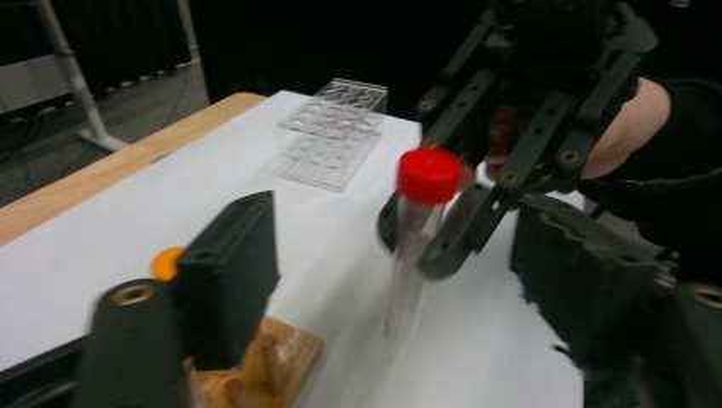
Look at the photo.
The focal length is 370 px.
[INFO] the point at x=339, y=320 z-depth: 30.0 cm.
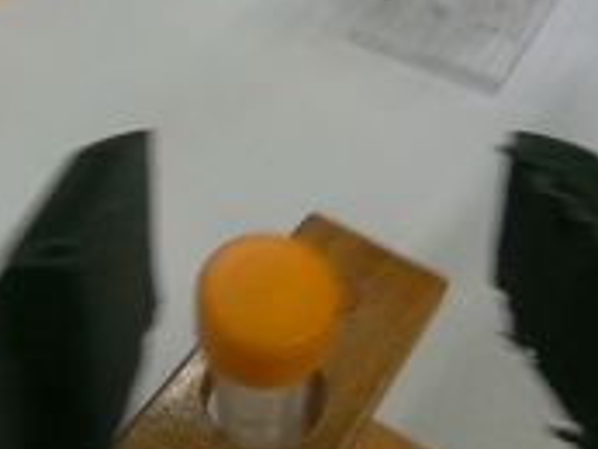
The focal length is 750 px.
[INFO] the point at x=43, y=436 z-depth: 8.1 cm.
